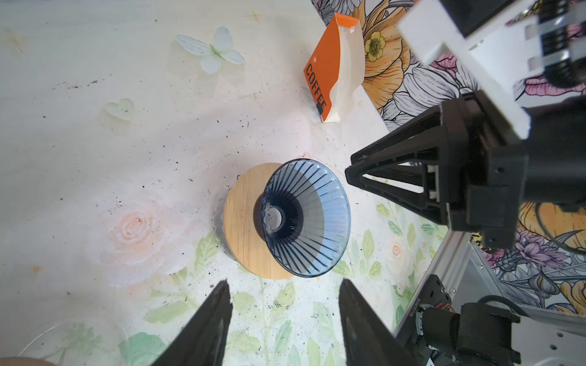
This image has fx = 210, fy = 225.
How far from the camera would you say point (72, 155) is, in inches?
10.0

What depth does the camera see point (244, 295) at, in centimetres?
29.1

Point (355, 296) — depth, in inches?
3.2

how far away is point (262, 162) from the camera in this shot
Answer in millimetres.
361

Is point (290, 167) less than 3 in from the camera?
No.

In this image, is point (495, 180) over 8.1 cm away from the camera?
Yes.

